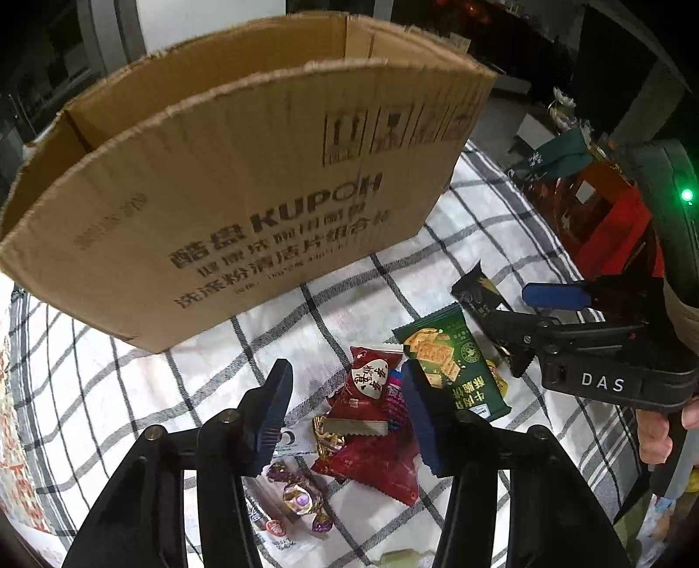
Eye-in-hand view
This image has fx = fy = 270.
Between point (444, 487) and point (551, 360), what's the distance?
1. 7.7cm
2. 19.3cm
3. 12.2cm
3
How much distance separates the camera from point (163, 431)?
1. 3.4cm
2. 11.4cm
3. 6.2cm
3
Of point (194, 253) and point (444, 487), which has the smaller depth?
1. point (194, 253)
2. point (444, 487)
1
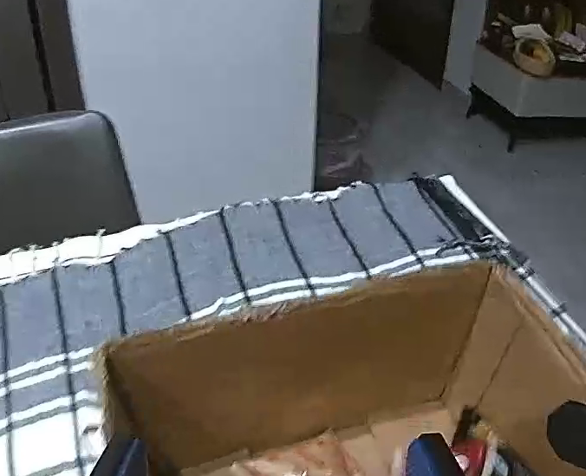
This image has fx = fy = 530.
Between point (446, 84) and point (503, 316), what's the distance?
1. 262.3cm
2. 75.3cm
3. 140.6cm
1
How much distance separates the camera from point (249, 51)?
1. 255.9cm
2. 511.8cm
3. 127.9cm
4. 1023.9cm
3
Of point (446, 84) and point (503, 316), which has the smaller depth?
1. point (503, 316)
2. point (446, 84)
1
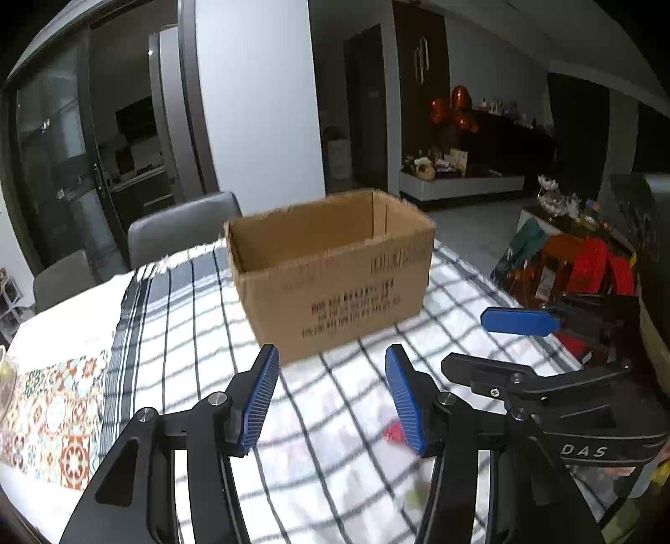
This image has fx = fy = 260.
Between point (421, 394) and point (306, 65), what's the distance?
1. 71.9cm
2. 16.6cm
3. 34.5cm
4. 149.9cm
4
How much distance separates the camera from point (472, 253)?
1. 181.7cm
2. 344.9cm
1
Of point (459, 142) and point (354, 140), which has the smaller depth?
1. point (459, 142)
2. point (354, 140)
1
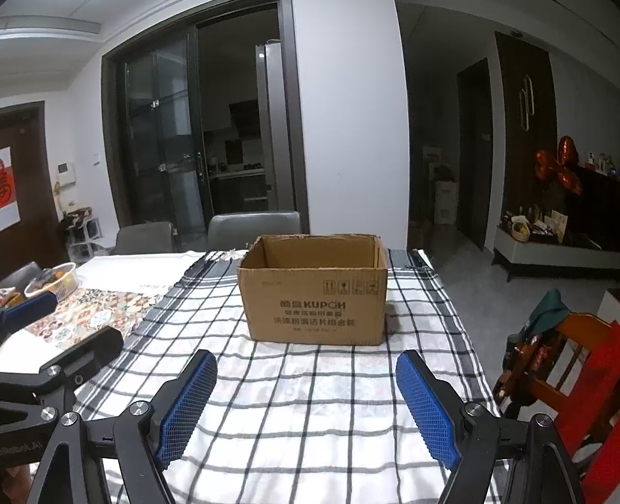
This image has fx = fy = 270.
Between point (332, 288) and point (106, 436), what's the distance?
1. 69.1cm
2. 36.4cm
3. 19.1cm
2
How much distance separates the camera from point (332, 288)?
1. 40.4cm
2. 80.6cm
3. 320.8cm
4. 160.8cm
1
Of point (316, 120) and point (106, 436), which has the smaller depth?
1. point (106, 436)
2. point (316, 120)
1
